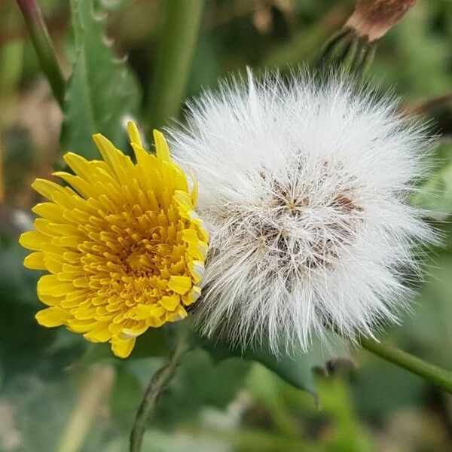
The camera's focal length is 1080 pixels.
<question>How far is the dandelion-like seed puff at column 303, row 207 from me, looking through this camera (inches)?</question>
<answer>4.9 in</answer>
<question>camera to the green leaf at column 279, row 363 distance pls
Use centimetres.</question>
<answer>12.8 cm</answer>
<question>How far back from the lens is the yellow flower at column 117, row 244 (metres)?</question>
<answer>0.122 m</answer>
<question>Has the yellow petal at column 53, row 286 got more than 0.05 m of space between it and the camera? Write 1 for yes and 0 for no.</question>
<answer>1</answer>
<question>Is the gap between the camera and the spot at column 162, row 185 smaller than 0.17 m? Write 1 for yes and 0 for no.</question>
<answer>1</answer>
